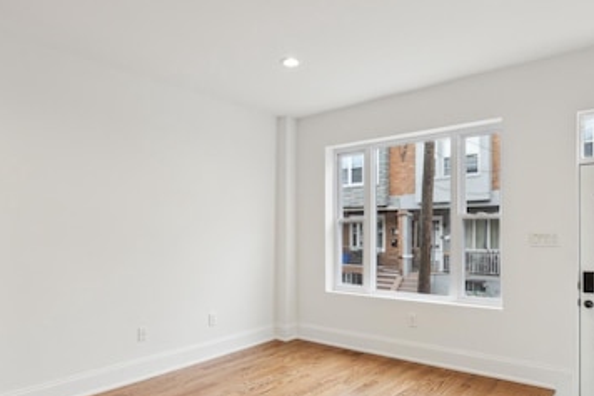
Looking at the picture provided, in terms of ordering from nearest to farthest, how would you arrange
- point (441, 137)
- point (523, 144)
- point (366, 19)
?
point (366, 19) → point (523, 144) → point (441, 137)

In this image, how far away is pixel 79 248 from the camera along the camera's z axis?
3624 mm

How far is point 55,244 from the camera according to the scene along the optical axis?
137 inches

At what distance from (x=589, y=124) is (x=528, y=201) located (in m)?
0.76

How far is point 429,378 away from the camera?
3826 millimetres

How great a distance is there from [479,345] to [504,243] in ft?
3.22

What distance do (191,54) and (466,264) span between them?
318cm

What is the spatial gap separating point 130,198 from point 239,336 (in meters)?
1.99

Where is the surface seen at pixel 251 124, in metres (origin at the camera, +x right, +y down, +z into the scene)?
(-0.53, -0.84, 5.22)

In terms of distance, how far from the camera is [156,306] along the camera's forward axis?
13.5 ft

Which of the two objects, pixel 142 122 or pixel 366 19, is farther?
pixel 142 122

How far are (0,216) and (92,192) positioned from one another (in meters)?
0.70

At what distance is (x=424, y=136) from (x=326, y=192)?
4.41 feet

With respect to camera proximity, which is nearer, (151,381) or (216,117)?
(151,381)

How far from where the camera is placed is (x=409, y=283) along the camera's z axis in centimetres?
473

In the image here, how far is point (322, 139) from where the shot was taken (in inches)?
211

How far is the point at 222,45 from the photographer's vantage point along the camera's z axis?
3528 millimetres

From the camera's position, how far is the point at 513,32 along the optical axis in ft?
10.6

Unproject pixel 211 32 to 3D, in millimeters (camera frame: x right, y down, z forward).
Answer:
(-621, -1193, 3300)

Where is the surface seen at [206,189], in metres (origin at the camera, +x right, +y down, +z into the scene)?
(-0.96, -0.07, 4.67)

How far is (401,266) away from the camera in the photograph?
486cm

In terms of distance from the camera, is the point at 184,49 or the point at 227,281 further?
the point at 227,281

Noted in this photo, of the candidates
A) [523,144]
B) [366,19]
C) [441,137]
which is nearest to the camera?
[366,19]
